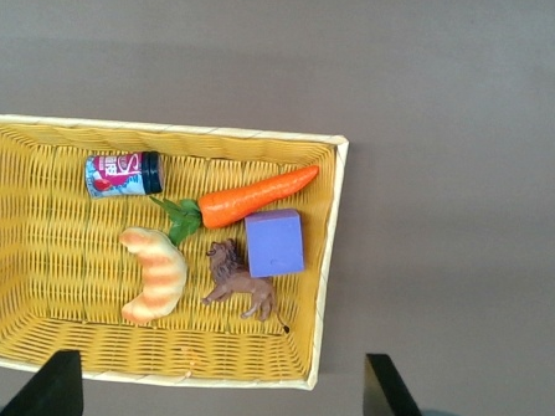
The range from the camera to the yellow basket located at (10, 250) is 545 millimeters.
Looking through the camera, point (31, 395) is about 120 millimeters away.
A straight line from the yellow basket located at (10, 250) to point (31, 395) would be 491 millimeters long.
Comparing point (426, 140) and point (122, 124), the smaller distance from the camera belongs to point (122, 124).
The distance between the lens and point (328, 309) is 605 millimeters.
